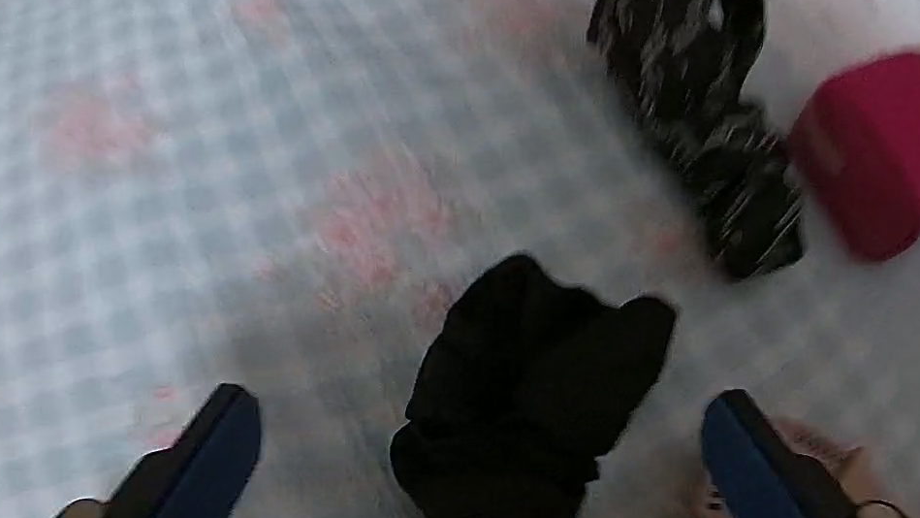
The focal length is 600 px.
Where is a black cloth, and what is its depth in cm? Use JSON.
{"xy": [508, 441], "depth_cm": 14.4}
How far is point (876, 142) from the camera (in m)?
0.18
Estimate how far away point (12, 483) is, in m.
0.13
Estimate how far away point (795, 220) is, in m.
0.19
